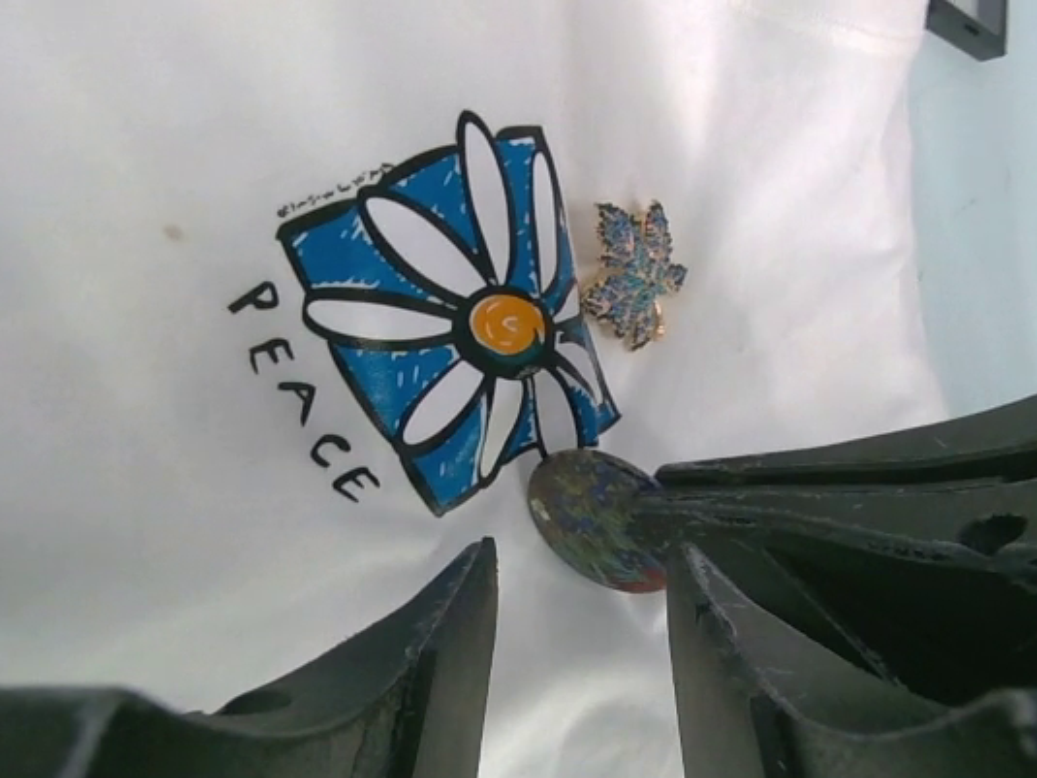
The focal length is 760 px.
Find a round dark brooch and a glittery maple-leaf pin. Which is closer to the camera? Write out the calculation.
Round dark brooch: pixel (594, 518), depth ~ 17.2 cm
Glittery maple-leaf pin: pixel (634, 272), depth ~ 20.2 cm
Comparison: 17.2 < 20.2
Closer: round dark brooch
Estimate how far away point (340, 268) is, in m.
0.153
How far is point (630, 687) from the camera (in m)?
0.195
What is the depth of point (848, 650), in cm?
12.8
